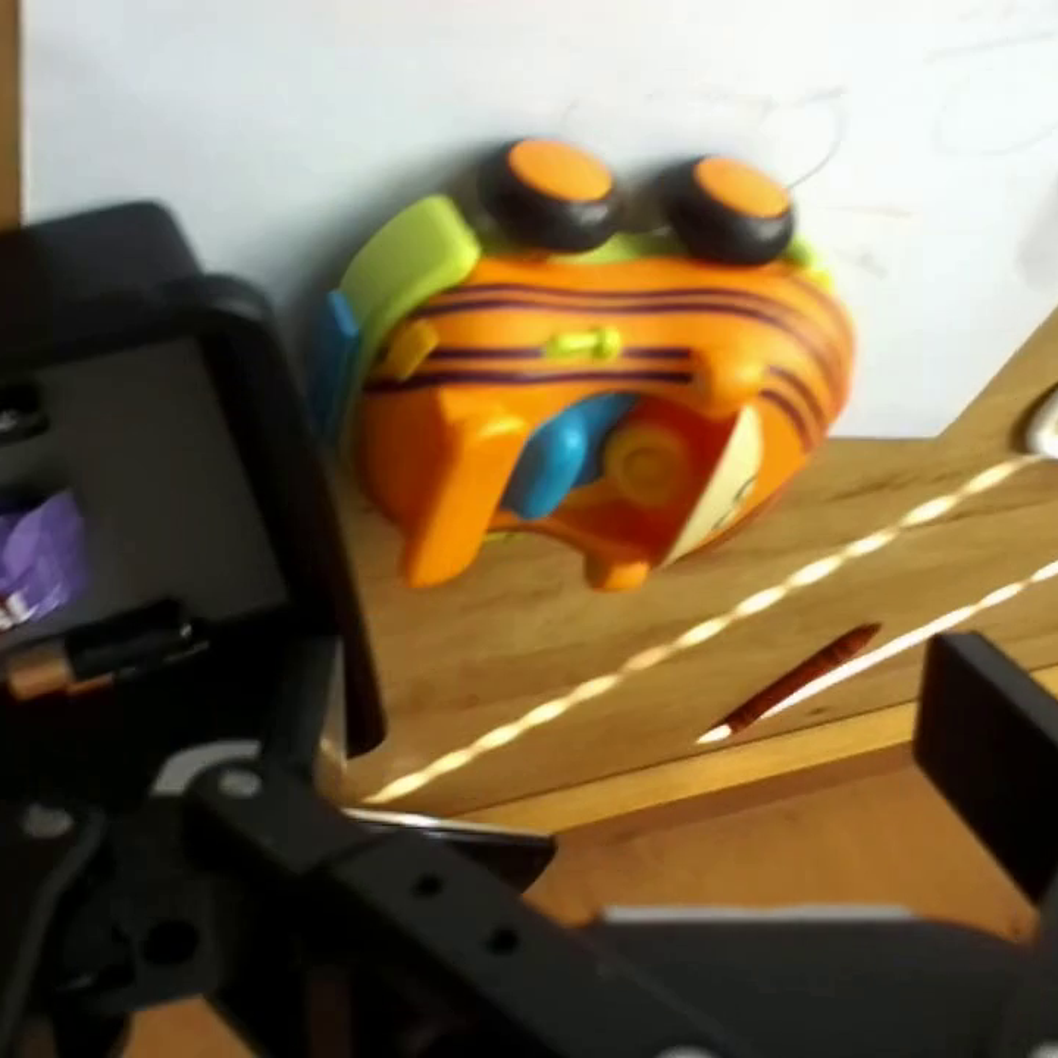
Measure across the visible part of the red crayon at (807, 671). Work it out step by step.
True span ≈ 8.8 cm
Edges: (722, 729), (881, 623)
Span in the image = √((881 − 722)² + (729 − 623)²) = 191 px
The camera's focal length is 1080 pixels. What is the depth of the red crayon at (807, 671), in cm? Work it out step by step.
Depth = focal length × true span / span in the image = 1080 × 8.8 / 191 = 49.8 cm
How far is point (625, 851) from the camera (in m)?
0.524
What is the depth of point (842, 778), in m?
0.550
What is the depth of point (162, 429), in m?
0.252
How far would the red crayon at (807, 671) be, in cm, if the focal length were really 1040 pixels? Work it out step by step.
Depth = focal length × true span / span in the image = 1040 × 8.8 / 191 = 47.9 cm
